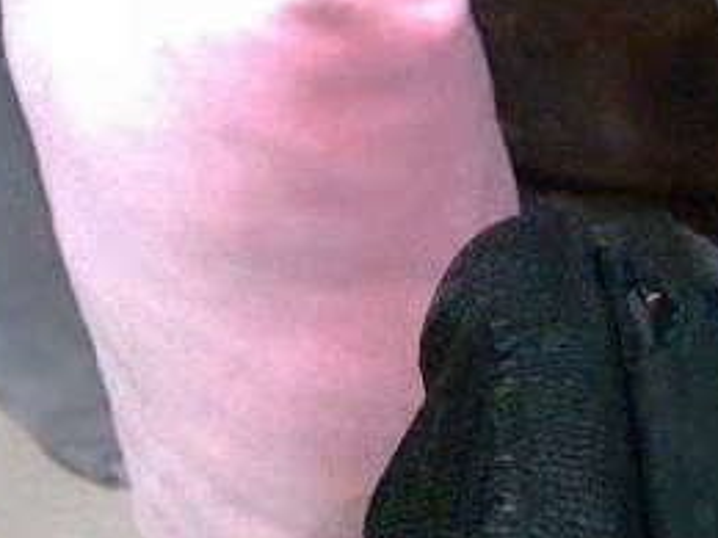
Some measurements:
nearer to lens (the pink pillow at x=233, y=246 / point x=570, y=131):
the pink pillow at x=233, y=246
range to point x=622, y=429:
6 cm
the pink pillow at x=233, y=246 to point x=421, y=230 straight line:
5 cm
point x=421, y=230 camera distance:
30 cm
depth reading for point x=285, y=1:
27 cm
